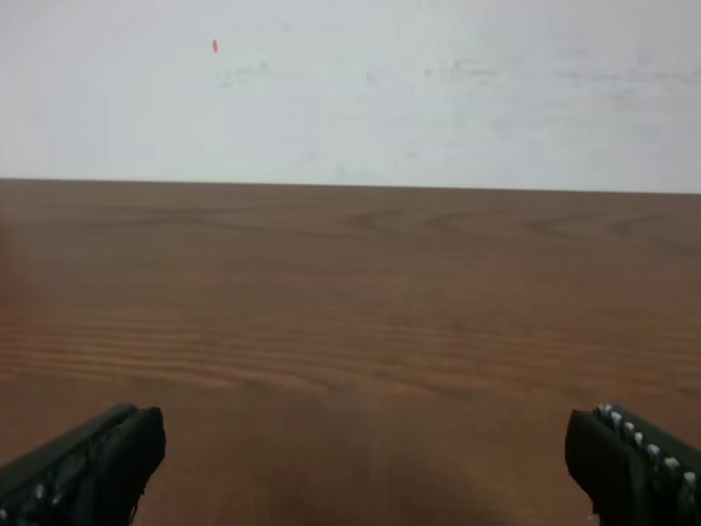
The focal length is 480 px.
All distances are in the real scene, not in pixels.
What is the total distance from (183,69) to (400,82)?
25.5 cm

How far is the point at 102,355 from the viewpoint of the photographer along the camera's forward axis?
355mm

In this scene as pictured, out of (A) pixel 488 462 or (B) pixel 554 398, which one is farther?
(B) pixel 554 398

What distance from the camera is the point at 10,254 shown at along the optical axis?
482mm

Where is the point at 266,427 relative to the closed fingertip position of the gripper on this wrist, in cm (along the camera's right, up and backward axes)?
(-5.5, -6.9, -20.2)

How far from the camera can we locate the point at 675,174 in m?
0.58

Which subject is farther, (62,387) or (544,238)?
(544,238)

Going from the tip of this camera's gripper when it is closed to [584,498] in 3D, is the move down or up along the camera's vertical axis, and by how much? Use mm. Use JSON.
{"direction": "down", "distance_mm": 94}

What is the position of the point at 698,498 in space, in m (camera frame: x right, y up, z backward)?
(0.050, -0.034, -0.066)

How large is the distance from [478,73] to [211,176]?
356 mm

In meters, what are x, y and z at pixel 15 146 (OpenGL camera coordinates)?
(-0.434, 0.151, -0.628)

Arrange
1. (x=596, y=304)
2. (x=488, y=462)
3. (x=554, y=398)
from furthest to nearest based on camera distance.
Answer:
(x=596, y=304) → (x=554, y=398) → (x=488, y=462)

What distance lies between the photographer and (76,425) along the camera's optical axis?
0.30m

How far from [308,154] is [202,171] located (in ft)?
0.47

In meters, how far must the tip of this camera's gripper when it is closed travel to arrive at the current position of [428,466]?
0.20

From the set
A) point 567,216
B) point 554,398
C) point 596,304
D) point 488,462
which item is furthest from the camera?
point 567,216

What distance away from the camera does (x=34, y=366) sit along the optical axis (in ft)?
1.14

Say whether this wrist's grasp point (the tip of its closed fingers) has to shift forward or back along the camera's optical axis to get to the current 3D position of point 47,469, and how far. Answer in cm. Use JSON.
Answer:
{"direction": "back", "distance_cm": 2.3}

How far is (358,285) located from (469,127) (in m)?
0.27

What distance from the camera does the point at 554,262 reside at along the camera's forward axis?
453 mm

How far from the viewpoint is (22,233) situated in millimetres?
521

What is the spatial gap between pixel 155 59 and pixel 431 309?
1.425 feet

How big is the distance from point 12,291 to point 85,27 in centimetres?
31.6

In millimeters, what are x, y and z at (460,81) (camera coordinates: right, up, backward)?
(128, 210, -541)

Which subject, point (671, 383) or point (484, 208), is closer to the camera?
point (671, 383)

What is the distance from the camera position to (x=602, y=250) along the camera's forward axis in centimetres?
47.1

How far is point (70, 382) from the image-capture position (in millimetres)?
333
